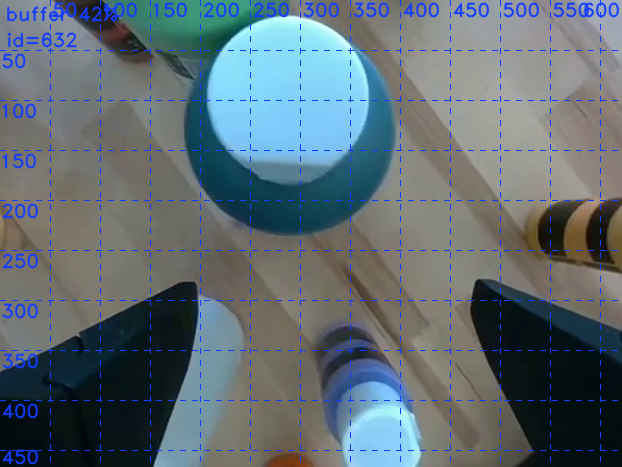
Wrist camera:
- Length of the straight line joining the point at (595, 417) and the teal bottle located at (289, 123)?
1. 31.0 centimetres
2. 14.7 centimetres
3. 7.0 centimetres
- 3
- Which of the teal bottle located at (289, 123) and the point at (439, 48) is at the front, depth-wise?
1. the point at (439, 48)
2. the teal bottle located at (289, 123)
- 2
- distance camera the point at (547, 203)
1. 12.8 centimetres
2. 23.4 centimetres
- 2
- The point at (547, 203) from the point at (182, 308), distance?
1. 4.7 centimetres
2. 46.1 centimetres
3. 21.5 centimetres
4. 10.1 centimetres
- 3
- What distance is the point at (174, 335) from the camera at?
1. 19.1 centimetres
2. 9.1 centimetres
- 2
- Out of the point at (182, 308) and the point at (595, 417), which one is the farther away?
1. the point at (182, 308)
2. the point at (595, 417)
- 1
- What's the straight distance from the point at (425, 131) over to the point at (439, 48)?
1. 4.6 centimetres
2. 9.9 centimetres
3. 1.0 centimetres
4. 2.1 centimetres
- 1
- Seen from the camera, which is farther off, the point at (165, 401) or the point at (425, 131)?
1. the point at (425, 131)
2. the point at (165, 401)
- 1
